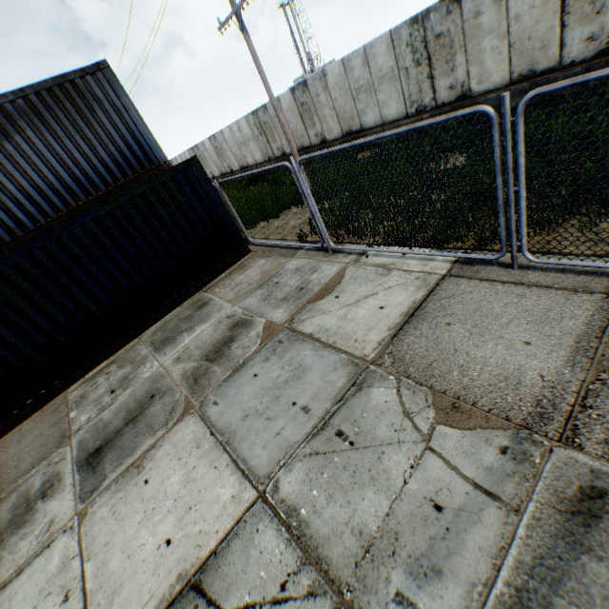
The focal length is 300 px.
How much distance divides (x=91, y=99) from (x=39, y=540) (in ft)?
33.3

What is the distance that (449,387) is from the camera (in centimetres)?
332

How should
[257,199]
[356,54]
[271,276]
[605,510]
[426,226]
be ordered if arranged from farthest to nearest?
[257,199], [356,54], [271,276], [426,226], [605,510]

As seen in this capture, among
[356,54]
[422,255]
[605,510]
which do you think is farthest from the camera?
[356,54]

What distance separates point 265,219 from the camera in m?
11.8

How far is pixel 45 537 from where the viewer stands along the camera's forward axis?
4.00 m

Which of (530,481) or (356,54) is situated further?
(356,54)

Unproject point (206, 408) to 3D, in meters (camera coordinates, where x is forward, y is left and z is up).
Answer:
(4.68, 1.51, -1.60)

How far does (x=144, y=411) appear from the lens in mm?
5277

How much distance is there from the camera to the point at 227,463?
3.72m

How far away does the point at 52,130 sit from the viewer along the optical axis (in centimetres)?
809

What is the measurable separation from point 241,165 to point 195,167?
659 inches

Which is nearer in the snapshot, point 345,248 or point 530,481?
point 530,481

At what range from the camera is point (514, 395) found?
117 inches

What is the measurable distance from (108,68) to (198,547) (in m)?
11.4

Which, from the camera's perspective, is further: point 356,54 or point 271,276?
point 356,54

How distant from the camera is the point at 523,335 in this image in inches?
135

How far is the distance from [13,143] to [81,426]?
7.38m

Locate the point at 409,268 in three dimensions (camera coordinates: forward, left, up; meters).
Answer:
(5.36, -1.85, 0.63)

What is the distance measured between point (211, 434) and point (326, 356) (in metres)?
1.93

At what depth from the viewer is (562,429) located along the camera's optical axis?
2600 mm

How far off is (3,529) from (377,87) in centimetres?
1638

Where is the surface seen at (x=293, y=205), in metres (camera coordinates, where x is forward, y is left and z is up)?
(11.96, 0.43, 3.91)
